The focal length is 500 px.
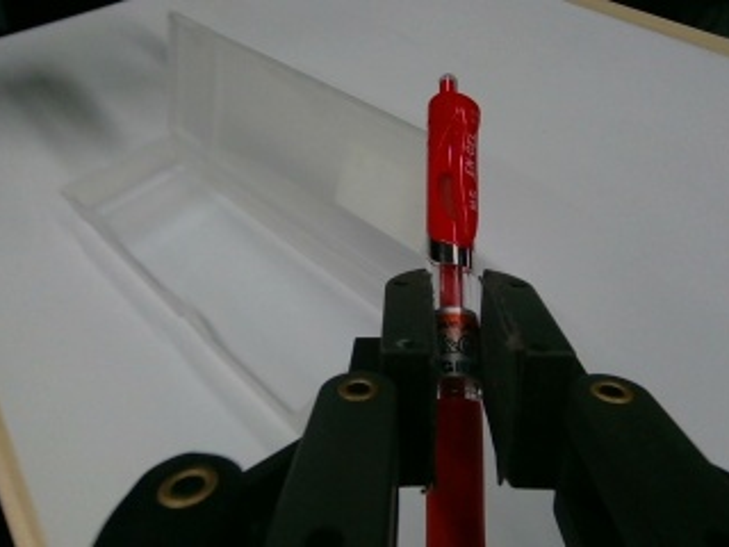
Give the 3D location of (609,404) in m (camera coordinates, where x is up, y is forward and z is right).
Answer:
(-0.016, 0.060, 0.031)

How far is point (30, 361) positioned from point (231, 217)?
0.120 m

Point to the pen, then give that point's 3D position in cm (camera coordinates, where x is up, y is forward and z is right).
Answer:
(454, 172), at (2.1, 10.2, 1.9)

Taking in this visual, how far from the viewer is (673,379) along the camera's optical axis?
7.92 inches

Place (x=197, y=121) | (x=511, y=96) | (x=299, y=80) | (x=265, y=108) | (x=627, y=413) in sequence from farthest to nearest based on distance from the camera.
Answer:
(x=511, y=96), (x=197, y=121), (x=265, y=108), (x=299, y=80), (x=627, y=413)

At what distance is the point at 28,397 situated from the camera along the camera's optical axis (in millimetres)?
235

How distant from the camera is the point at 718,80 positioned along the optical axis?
33.5 cm

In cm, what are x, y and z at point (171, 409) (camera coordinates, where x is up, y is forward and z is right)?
(-5.9, 22.2, -8.3)

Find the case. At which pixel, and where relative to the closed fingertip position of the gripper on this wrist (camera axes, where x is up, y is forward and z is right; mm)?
(228, 229), offset (32, 180, -95)

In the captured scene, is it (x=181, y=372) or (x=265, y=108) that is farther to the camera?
(x=265, y=108)

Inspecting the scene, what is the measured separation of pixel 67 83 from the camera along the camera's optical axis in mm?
426

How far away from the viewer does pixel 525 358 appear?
6.5cm

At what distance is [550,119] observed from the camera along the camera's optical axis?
0.326m

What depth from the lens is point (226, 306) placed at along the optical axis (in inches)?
10.02

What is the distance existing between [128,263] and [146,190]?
6.3 centimetres

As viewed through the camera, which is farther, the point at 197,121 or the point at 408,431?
the point at 197,121

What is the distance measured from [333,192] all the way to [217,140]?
9.7 centimetres

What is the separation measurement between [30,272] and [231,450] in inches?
6.63

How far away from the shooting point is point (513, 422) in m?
0.067
